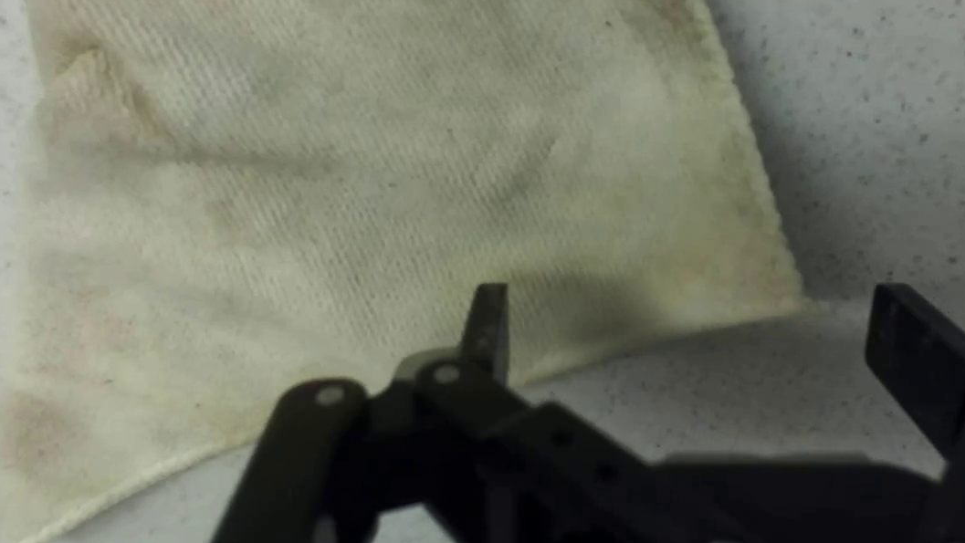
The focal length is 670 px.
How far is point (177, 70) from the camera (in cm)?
17.4
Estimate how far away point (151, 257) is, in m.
0.19
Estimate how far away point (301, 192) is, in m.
0.18
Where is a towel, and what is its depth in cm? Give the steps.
Pixel: (381, 119)
Edges: (13, 223), (708, 11)
Apparent span = sqrt((708 - 13)^2 + (223 - 11)^2) = 727 px
True span: about 20.1 cm
Distance = focal length * true span / apparent span = 670 * 20.1 / 727 = 18.5 cm
